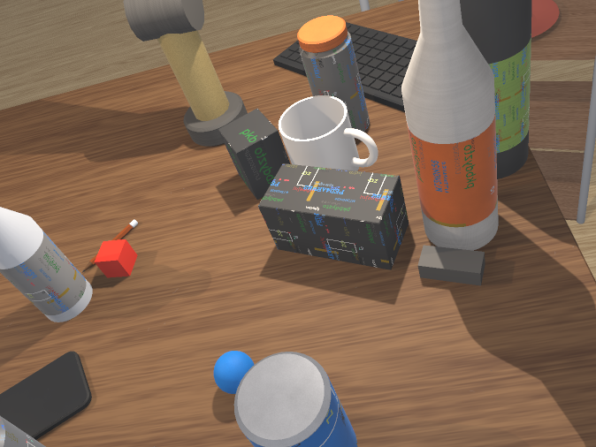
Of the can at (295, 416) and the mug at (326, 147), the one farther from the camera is the mug.
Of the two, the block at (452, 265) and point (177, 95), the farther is point (177, 95).
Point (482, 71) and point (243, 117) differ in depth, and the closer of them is point (482, 71).
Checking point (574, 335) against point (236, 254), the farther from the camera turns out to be point (236, 254).
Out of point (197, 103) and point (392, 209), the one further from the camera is point (197, 103).
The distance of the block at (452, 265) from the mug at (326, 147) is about 19.8 centimeters.
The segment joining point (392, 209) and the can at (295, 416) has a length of 24.7 centimeters.
